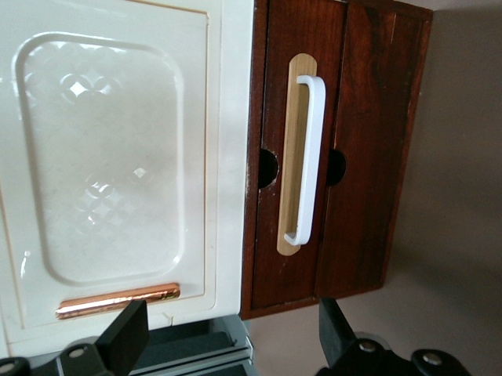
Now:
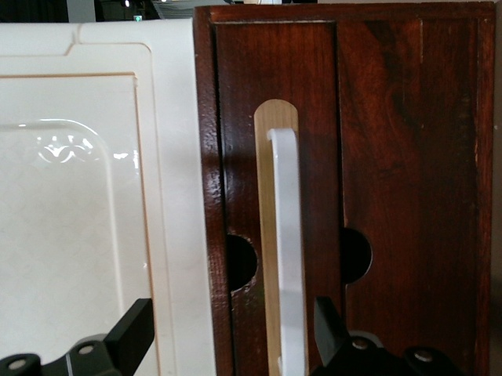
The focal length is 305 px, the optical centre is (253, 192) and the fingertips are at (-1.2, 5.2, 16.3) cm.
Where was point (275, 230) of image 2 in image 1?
[304, 148]
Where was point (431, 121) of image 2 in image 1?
[389, 84]
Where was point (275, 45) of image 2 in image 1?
[308, 12]
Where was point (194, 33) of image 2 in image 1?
out of view
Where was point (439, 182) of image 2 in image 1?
[388, 124]
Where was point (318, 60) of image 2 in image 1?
[333, 29]
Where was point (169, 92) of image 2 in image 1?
[232, 33]
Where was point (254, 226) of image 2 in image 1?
[279, 144]
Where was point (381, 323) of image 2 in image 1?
[345, 212]
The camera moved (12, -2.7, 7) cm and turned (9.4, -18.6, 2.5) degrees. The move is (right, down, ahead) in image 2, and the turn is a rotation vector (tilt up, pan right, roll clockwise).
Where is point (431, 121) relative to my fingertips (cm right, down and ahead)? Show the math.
Match in image 1: (389, 84)
Lens distortion: small
Without the rotation = (389, 84) rotated by (-9.4, 18.6, -2.5) degrees = (516, 111)
Parallax in x = 516 - 431 = 85 px
Pixels from centre = 516 - 253 = 263 px
Depth = (focal length · move right - pixels from centre · move ahead) / parallax = (305 · 12 - 263 · 7) / 85 = (3660 - 1841) / 85 = 1819 / 85 = 21.4 cm
Right of the camera = (x - centre x) · depth / focal length = (431 - 253) · 21.4 / 305 = 12.5 cm
Down from the camera = (y - centre y) · depth / focal length = (121 - 192) · 21.4 / 305 = -5.0 cm
From the fingertips = (right, down, depth) - fingertips = (12.5, -5.0, 21.4) - (-1.2, 5.2, 16.3) = (13.7, -10.2, 5.1) cm
Between the fingers? no
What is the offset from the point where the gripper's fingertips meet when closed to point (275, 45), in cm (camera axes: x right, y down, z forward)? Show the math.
Match in image 1: (308, 12)
Lens distortion: small
Without the rotation = (308, 12) rotated by (-9.4, 18.6, -2.5) degrees = (404, 54)
Parallax in x = 404 - 275 = 129 px
Pixels from centre = 404 - 253 = 151 px
Depth = (focal length · move right - pixels from centre · move ahead) / parallax = (305 · 12 - 151 · 7) / 129 = (3660 - 1057) / 129 = 2603 / 129 = 20.2 cm
Right of the camera = (x - centre x) · depth / focal length = (275 - 253) · 20.2 / 305 = 1.5 cm
Down from the camera = (y - centre y) · depth / focal length = (45 - 192) · 20.2 / 305 = -9.7 cm
From the fingertips = (right, down, depth) - fingertips = (1.5, -9.7, 20.2) - (-1.2, 5.2, 16.3) = (2.7, -14.9, 3.9) cm
Between the fingers? no
